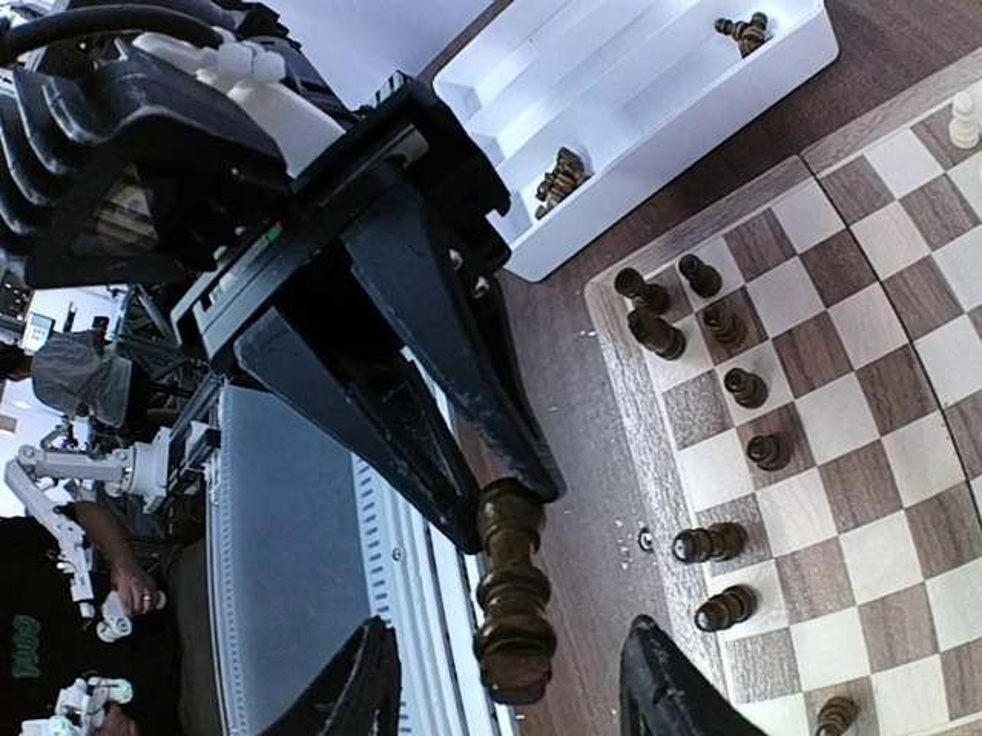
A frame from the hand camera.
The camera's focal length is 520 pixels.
Pointing the fingers straight at the small dark brown wooden pawn seen at column 632, row 287 calls for a shift of 60 mm to the right and 25 mm up.
In the gripper's forward direction, the gap from the tips to the small dark brown wooden pawn seen at column 632, row 287 measures 169 mm.
The checkered wooden board seen at column 861, row 560 lies roughly 159 mm from the fingertips.
